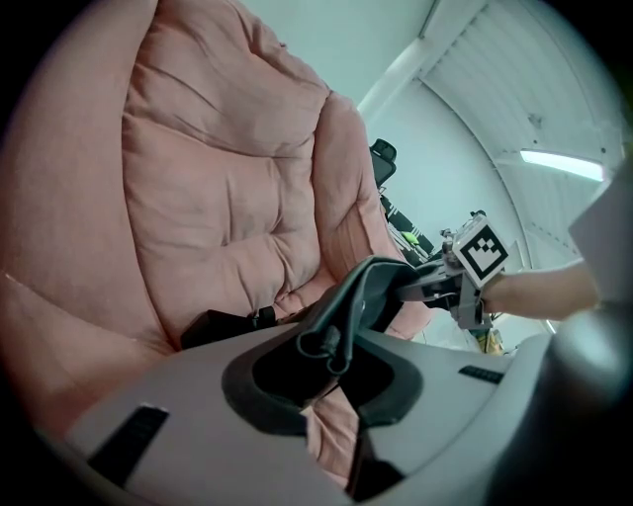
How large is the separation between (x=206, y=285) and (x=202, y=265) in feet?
0.085

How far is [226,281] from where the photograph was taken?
19.5 cm

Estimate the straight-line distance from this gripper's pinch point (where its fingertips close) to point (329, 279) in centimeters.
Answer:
29.2

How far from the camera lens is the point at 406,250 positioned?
2.269m

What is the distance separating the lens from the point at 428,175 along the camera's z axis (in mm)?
2084

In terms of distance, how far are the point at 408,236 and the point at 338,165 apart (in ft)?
8.945

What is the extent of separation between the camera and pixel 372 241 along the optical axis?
0.363 metres

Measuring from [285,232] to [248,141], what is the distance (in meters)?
0.181

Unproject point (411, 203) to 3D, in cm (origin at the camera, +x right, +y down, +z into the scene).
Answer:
(174.9, -89.4, 242.2)

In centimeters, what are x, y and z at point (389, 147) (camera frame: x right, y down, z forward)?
(78.1, -113.2, 133.9)

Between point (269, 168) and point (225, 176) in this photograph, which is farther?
point (269, 168)

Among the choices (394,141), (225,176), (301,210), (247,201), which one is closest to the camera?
(225,176)

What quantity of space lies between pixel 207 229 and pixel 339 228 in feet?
0.996

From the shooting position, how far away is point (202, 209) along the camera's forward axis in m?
0.147

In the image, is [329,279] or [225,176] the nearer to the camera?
[225,176]

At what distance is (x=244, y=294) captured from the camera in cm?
22.3

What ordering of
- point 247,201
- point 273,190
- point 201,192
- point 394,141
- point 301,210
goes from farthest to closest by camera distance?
point 394,141 → point 301,210 → point 273,190 → point 247,201 → point 201,192

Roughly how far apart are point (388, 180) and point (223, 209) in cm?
281.9

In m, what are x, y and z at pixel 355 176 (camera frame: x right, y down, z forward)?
(0.096, -0.190, 0.347)

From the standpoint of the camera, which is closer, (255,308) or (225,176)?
(225,176)

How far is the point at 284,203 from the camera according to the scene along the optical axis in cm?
28.1

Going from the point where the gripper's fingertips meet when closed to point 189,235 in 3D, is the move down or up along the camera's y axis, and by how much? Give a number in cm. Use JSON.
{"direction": "up", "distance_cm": 7.1}

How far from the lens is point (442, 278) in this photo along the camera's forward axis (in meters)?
0.185

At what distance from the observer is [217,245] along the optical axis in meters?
0.182

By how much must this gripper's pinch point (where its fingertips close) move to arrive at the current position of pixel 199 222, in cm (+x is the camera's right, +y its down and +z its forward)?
(-14.6, -8.7, 3.5)

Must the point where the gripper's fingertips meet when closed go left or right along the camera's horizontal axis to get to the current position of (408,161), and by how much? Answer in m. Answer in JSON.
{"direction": "right", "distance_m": 1.545}

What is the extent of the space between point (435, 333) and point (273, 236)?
231.9cm
